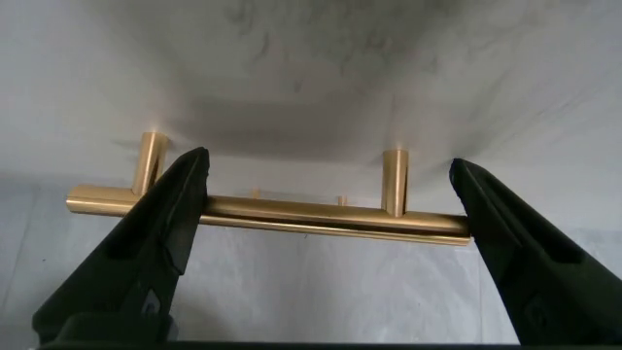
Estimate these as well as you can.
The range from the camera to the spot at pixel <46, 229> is 19.4 in.
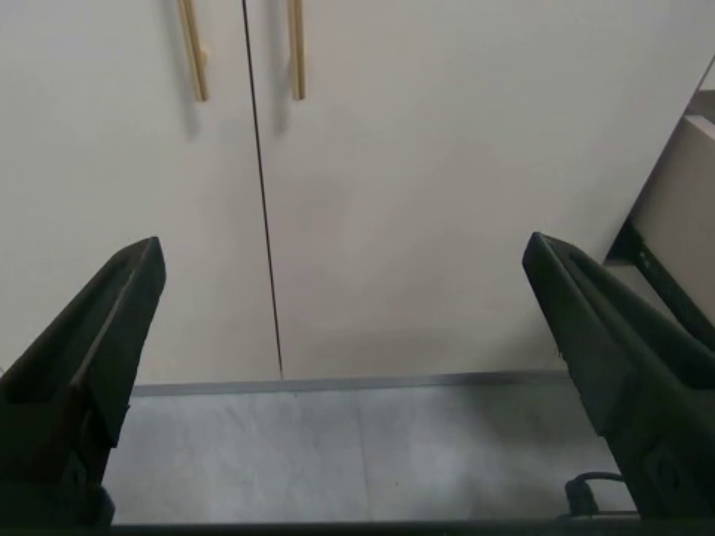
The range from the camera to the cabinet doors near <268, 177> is 17.7 in.
